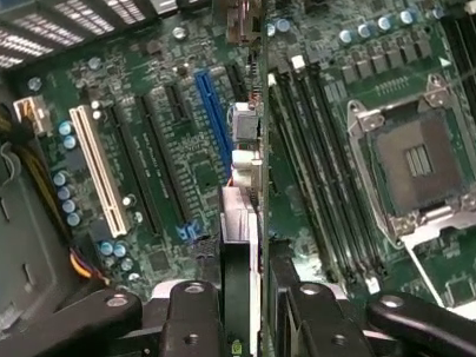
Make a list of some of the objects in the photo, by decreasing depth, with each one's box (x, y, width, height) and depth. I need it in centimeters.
black RAM module: [276, 73, 87, 207], 30.3 cm
black RAM module: [270, 86, 82, 194], 30.2 cm
black RAM module: [293, 73, 84, 203], 30.0 cm
black RAM module: [308, 65, 75, 207], 30.0 cm

